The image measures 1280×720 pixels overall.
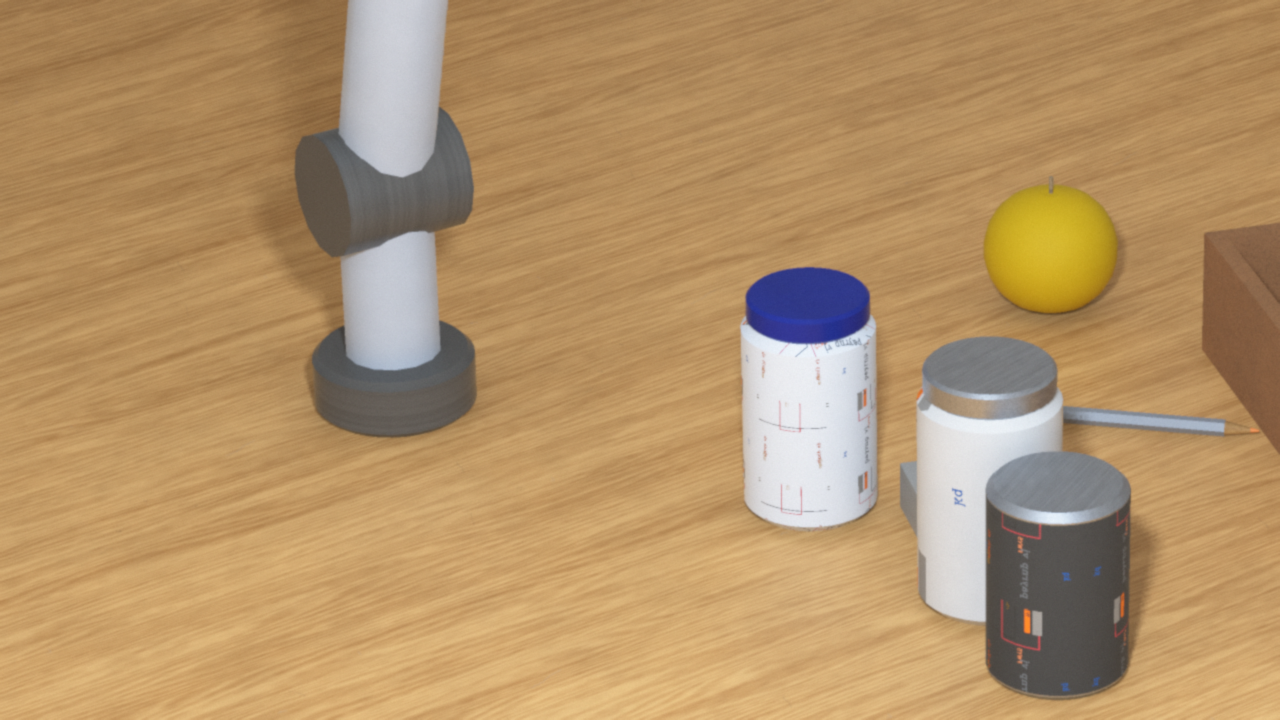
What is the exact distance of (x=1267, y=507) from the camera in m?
2.959

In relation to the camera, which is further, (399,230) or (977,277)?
(977,277)

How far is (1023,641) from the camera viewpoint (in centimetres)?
276.9

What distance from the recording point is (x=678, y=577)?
290.9 centimetres

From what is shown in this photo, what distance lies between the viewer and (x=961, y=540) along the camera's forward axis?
2.827 meters

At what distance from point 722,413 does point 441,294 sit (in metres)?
0.230

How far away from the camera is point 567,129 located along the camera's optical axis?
342.3cm

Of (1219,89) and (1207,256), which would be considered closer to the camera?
(1207,256)

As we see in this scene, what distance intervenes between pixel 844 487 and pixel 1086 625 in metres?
0.220

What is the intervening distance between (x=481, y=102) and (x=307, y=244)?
0.738 ft

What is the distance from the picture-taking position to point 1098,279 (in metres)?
3.147

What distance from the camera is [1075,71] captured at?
11.417ft

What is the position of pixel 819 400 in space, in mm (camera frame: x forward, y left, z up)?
(2906, -96, -22)

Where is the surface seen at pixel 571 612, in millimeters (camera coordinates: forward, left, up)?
(2878, 36, -134)

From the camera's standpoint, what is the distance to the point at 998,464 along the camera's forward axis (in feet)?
9.194

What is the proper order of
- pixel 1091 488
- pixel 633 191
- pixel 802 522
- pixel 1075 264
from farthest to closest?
1. pixel 633 191
2. pixel 1075 264
3. pixel 802 522
4. pixel 1091 488

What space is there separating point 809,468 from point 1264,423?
28.0 cm
